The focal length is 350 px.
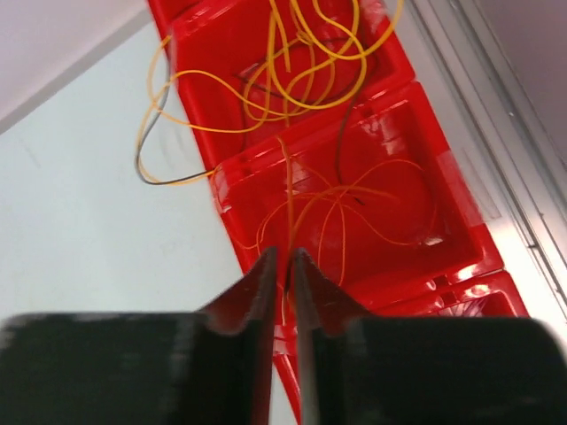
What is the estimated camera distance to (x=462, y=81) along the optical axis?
0.287m

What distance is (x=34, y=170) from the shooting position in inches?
16.88

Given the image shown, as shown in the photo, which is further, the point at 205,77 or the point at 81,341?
the point at 205,77

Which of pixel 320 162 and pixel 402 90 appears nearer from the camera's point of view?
pixel 402 90

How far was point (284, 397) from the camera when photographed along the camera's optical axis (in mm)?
312

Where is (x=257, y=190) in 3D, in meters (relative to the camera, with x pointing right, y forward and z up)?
(-0.024, 0.274, 0.019)

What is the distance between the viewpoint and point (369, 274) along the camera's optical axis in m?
0.286

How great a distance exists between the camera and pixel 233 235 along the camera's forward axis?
28.3cm

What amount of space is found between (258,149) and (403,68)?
0.106 meters

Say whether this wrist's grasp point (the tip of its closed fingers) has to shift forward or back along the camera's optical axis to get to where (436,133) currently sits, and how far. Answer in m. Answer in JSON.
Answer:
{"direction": "forward", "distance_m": 0.053}

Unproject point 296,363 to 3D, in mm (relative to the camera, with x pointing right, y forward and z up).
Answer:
(7, 264, -113)

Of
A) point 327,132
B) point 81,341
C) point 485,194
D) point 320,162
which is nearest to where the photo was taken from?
point 81,341

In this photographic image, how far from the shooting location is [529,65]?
10.38 inches

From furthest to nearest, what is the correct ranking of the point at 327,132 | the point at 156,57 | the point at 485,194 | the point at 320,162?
the point at 156,57 > the point at 320,162 > the point at 327,132 > the point at 485,194

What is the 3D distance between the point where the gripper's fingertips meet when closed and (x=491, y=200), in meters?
0.125

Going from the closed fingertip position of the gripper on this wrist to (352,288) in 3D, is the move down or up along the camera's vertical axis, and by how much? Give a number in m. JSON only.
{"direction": "down", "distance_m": 0.038}

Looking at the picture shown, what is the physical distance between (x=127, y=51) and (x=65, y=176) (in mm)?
164

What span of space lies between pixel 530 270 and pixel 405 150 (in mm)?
132

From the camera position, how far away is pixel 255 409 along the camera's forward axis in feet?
0.256

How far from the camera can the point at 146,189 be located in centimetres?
36.9

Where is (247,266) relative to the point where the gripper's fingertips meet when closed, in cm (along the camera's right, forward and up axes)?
(-3.1, 12.8, -2.4)

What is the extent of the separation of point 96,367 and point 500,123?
32.3 centimetres

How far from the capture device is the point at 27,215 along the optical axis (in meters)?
0.430

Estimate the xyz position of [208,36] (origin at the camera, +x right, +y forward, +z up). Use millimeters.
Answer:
(-62, 270, 140)

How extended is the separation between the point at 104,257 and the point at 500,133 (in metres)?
0.409

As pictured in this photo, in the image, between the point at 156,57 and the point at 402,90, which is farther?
the point at 156,57

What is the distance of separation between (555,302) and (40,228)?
1.751 feet
